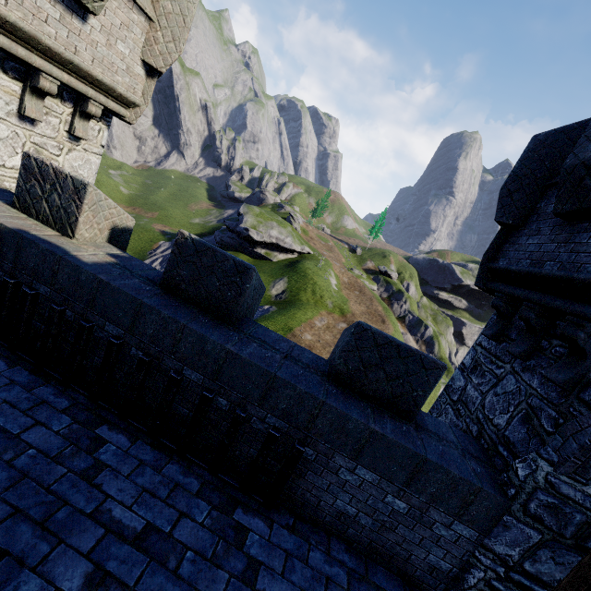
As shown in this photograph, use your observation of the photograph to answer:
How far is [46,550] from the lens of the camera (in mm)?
2648

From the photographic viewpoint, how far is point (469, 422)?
516 cm

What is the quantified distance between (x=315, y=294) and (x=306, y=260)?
26.5 ft

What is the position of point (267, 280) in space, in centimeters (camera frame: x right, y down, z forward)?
(-387, -209, 4056)

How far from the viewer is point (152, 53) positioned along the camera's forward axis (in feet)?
22.1

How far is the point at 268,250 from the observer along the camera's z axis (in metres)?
47.7

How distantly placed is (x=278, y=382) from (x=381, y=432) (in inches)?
56.0

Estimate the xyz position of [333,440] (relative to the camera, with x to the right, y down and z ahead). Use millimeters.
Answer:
(494, 1874, 3807)

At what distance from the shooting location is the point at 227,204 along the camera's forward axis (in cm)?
7500

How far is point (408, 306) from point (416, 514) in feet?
173

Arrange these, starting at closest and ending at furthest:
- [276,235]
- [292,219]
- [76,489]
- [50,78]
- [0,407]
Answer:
[76,489] < [0,407] < [50,78] < [276,235] < [292,219]

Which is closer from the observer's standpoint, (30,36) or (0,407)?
(0,407)

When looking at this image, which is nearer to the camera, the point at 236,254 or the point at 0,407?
the point at 0,407

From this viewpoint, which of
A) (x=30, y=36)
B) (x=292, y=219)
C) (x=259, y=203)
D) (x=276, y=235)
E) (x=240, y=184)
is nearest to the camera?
(x=30, y=36)

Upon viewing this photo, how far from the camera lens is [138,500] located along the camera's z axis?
3359mm

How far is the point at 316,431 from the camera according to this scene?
3.84 meters

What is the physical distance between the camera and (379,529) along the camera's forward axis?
3.88m

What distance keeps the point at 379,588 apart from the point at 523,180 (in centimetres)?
719

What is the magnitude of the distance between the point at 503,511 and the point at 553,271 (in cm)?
317

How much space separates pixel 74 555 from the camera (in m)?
2.71

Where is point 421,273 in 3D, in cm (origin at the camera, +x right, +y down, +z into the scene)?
(3058, -526, 7169)

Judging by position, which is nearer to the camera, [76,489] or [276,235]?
[76,489]

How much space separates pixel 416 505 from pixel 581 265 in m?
3.72
